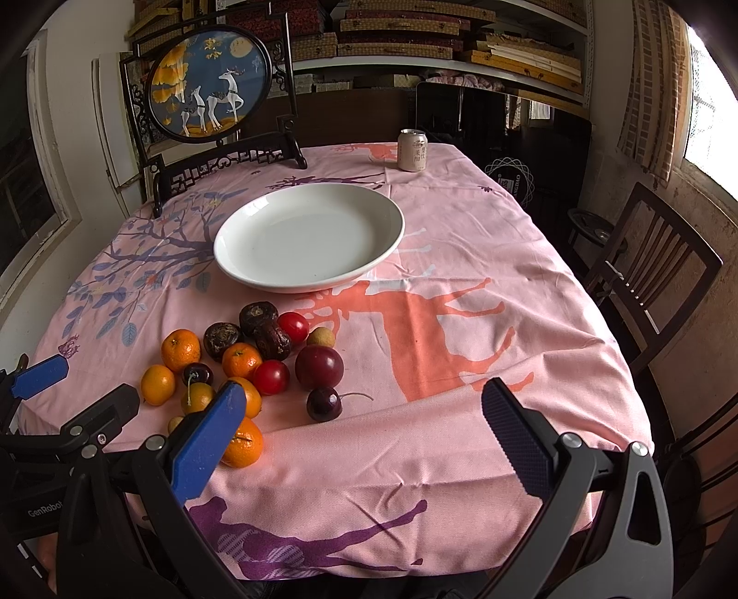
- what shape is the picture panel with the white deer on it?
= The deer panel is round.
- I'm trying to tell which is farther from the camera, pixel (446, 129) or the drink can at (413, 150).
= pixel (446, 129)
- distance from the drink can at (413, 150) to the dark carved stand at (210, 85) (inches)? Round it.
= 20
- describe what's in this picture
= A table with a pink deer-print cloth holds a pile of mixed fruit, an empty white plate and a can, with black gripper jaws in the foreground, shelves behind and dark chairs on the right.
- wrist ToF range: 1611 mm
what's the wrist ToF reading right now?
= 1611 mm
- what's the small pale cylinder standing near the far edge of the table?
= It's a drink can.
